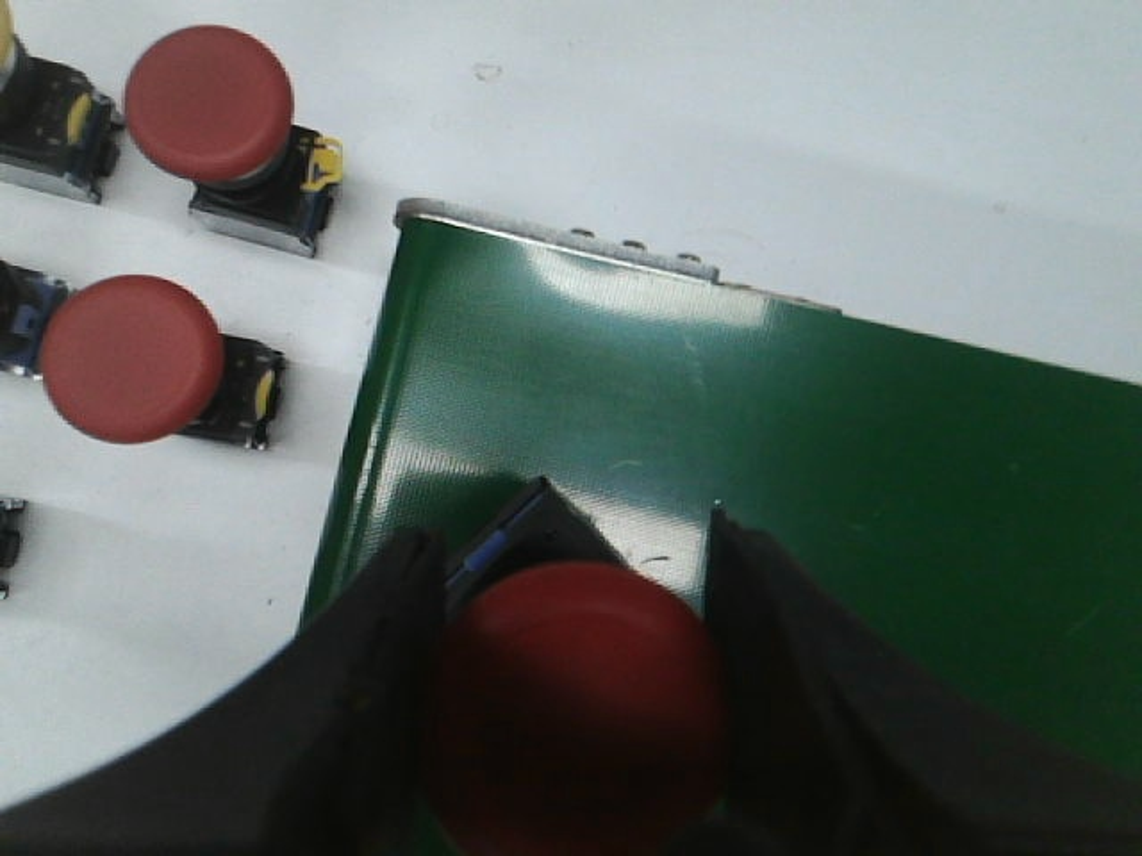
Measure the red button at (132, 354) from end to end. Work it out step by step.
True span ≈ 3.7 cm
Endpoints: (132, 275), (132, 441)
Span in the image = 441 − 275 = 166 px
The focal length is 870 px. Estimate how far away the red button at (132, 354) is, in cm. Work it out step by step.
Depth = focal length × true span ÷ span in the image = 870 × 3.7 ÷ 166 = 19.4 cm
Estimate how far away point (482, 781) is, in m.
0.108
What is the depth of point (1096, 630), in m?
0.215
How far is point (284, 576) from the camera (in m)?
0.263
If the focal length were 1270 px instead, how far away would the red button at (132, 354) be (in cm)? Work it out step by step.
Depth = focal length × true span ÷ span in the image = 1270 × 3.7 ÷ 166 = 28.3 cm
